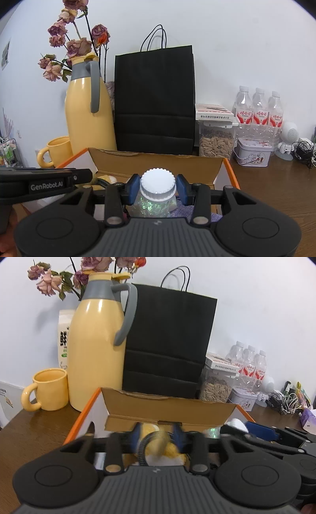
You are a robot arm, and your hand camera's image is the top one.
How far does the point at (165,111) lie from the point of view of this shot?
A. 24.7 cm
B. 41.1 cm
B
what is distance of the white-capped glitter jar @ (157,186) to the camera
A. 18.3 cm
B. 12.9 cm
B
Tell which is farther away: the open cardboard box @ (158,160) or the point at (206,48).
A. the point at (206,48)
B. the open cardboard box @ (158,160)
A
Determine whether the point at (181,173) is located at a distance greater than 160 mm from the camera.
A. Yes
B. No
A
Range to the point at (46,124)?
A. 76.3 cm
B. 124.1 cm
A
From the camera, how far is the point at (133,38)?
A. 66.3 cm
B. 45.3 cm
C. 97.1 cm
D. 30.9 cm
B
